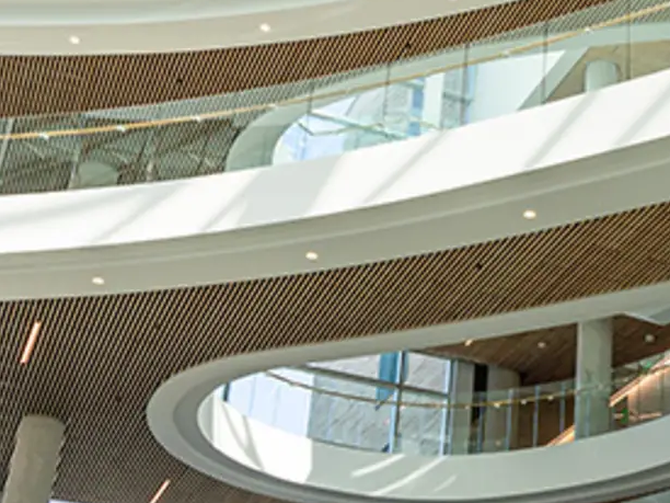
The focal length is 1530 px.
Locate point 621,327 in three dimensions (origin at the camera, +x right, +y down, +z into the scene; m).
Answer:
(3.46, 0.92, 18.37)

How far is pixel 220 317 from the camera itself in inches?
502

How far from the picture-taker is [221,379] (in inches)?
556

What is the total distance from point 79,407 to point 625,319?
6.62 meters

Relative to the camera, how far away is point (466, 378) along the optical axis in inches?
773

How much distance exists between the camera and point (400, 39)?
44.9 ft

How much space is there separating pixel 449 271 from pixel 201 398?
3.92m

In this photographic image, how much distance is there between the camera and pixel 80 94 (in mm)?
15243

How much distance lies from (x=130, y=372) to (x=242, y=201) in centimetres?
331

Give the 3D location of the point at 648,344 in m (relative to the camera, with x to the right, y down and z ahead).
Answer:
(3.89, 1.16, 18.81)

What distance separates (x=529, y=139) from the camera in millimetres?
9907

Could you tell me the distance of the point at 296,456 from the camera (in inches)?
634

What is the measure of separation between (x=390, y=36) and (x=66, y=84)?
3.30 m

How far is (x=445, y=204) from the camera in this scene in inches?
407

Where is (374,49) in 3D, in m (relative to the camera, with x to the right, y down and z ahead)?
(0.37, -1.79, 13.84)

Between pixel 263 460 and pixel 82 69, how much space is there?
167 inches

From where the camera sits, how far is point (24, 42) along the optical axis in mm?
13918
